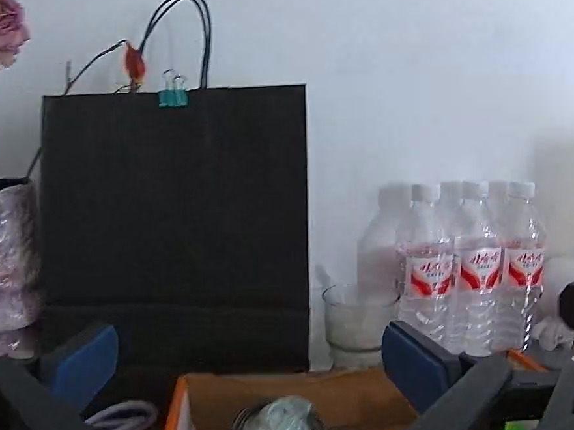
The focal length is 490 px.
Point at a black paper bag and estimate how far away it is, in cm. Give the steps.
Position in the image: (175, 223)
Endpoints: (172, 106), (175, 374)
Size in the image = sqrt((175 - 172)^2 + (374 - 106)^2) = 268 px
Actual size ≈ 25.7 cm
Depth = focal length * actual size / size in the image = 490 * 25.7 / 268 = 47.0 cm
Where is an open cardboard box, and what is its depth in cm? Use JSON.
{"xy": [339, 396], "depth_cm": 42.5}
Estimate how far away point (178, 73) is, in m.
0.520
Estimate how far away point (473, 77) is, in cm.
52.5
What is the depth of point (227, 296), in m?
0.445
